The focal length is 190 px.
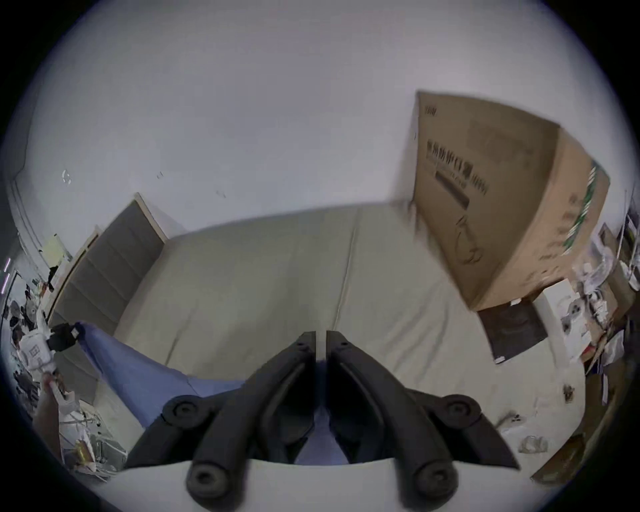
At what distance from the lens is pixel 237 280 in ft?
2.047

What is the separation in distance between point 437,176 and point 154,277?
1351 millimetres

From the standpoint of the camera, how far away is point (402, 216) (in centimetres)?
72.8

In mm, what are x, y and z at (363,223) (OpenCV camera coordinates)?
(173, -131, 732)

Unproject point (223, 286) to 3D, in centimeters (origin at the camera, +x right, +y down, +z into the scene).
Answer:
(-34.2, 10.8, 61.4)

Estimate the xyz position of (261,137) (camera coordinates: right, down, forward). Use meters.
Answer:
(-0.237, -0.481, 0.646)

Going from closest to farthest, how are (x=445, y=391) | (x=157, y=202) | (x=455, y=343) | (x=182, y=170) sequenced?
1. (x=445, y=391)
2. (x=455, y=343)
3. (x=182, y=170)
4. (x=157, y=202)

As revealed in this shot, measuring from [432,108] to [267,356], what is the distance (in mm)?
909

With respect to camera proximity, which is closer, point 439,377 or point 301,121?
point 439,377

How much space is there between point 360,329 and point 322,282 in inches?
7.27

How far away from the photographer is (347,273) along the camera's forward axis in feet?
1.878

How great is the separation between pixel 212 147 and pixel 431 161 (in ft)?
2.923

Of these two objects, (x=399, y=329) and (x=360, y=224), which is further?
(x=360, y=224)

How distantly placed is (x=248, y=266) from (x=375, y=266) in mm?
450

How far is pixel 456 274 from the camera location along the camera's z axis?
1.587ft

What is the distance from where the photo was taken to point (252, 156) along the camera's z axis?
27.63 inches

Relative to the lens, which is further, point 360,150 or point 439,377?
point 360,150

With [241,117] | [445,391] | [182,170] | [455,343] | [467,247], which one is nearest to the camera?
[445,391]

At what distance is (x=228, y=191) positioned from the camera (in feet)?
2.678

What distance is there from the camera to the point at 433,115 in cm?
44.2

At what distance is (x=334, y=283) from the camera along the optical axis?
21.85 inches

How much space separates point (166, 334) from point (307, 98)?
0.996 m

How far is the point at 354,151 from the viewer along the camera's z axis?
687 millimetres
